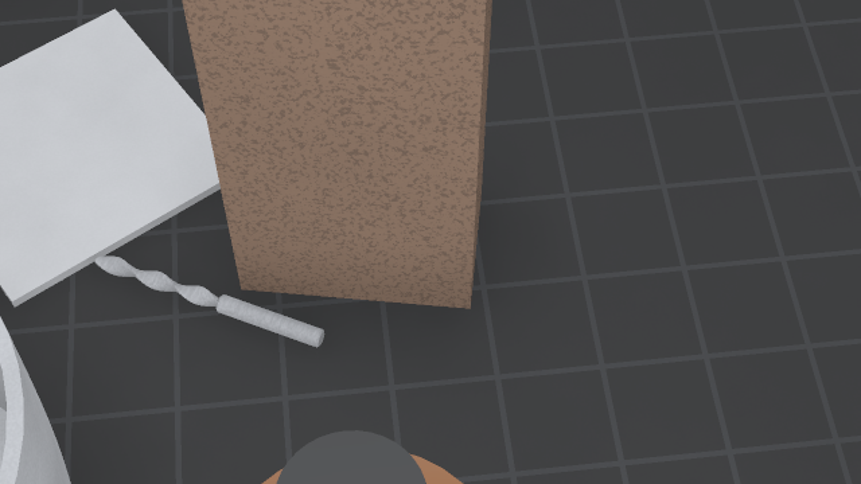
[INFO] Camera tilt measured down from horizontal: 57 deg
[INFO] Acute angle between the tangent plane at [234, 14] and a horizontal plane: 90 deg
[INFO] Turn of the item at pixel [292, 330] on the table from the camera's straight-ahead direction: 68 deg
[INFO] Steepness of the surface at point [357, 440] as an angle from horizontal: 0 deg
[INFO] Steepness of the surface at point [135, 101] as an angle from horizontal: 0 deg
